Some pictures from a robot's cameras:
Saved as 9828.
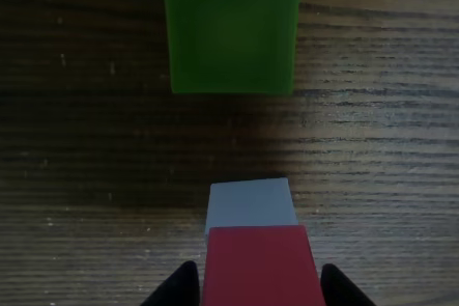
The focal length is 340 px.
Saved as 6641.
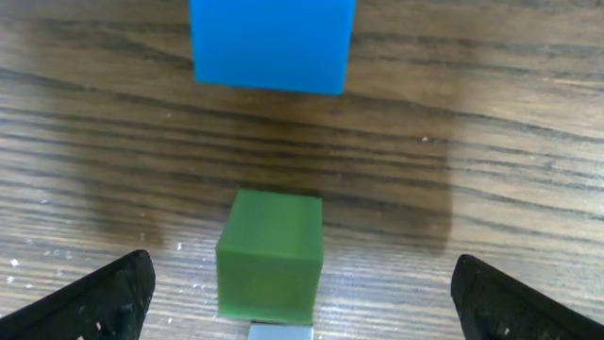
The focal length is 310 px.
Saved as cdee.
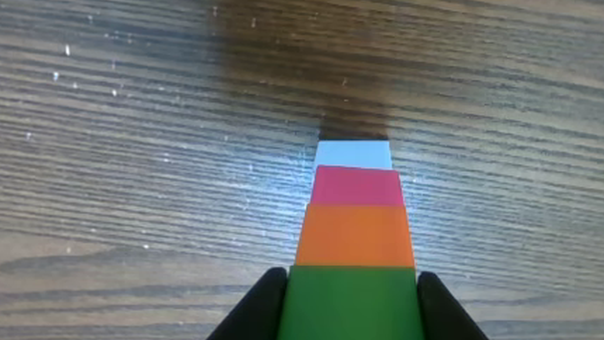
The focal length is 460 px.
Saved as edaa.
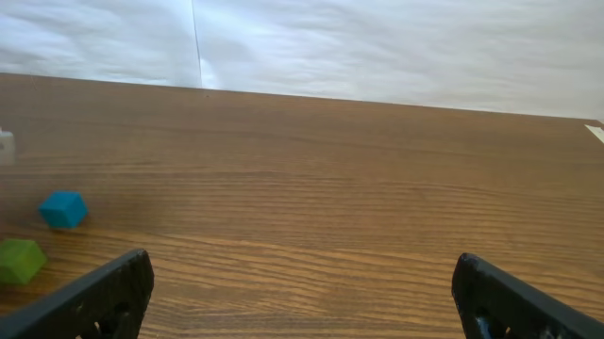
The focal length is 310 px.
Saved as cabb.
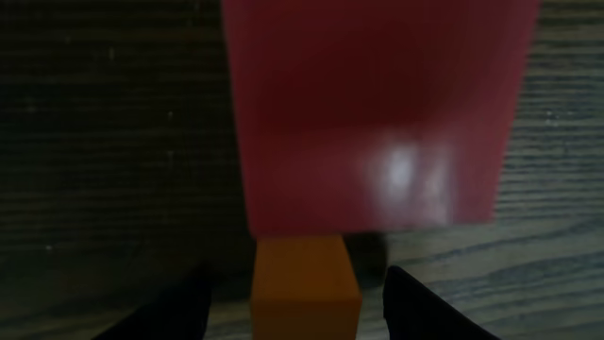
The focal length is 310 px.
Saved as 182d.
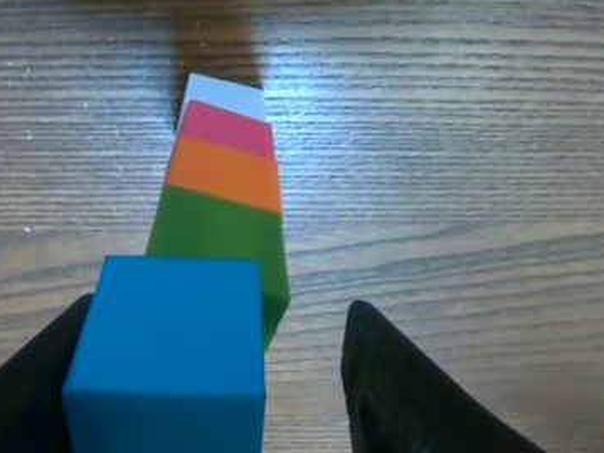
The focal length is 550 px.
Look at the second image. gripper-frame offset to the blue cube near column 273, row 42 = 0.004 metres left; 0.069 metres up; 0.019 metres back
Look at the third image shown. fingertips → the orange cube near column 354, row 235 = 0.013 metres
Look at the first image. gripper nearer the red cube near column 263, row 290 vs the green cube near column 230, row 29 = the red cube
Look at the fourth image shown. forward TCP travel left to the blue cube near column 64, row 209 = 0.175 metres
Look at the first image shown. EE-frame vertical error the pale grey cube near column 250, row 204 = 0.017 metres up
